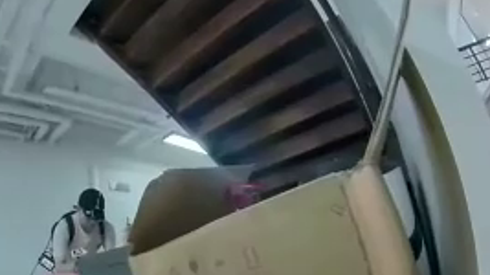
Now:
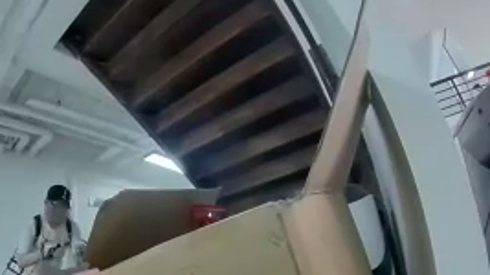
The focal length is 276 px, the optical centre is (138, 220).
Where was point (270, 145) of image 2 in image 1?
[293, 120]
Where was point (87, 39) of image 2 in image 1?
[102, 22]
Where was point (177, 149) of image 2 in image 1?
[198, 128]
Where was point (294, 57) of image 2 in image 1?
[316, 29]
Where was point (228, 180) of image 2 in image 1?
[252, 157]
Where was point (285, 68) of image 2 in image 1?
[307, 41]
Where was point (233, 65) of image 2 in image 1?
[253, 40]
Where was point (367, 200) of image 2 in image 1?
[396, 172]
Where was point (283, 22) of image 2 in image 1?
out of view
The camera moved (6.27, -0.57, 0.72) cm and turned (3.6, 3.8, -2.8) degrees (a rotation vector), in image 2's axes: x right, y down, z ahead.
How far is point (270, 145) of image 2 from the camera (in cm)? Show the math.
Same point in image 1: (293, 120)
Lens distortion: too large to triangulate
Estimated depth ≈ 189.8 cm
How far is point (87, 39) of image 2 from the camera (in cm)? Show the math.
Same point in image 1: (102, 22)
Lens distortion: too large to triangulate
Estimated depth ≈ 174.9 cm
